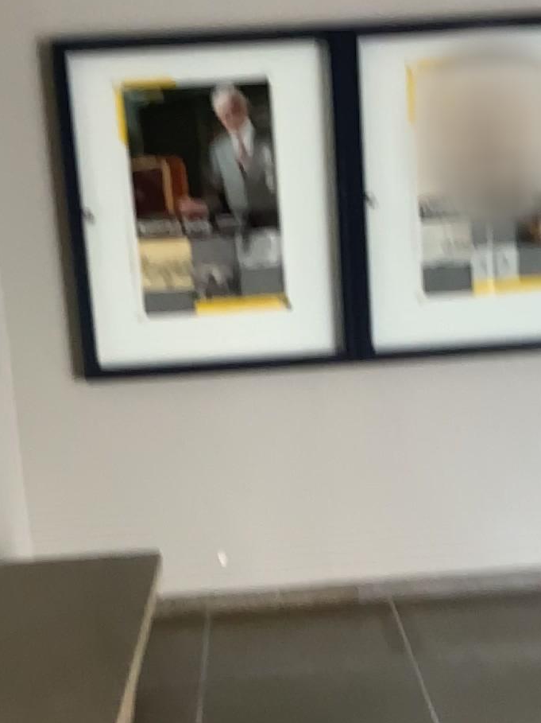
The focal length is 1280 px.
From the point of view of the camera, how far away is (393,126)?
4.48 meters

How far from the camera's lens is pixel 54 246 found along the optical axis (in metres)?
4.50

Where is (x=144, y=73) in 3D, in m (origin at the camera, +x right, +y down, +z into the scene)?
(-0.42, -0.95, 4.44)

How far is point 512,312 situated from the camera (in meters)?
4.55

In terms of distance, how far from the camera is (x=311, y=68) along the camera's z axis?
14.6 ft

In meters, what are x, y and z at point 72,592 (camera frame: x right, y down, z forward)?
(-0.54, 0.63, 3.47)

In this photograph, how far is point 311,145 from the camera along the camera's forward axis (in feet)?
14.7

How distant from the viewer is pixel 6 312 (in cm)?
452

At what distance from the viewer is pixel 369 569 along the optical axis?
466 cm

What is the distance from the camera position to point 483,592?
15.2ft

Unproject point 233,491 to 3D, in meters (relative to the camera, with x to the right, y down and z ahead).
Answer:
(-0.14, 0.47, 4.61)

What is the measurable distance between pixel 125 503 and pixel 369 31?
5.99 ft

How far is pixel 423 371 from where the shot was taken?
4.59 meters
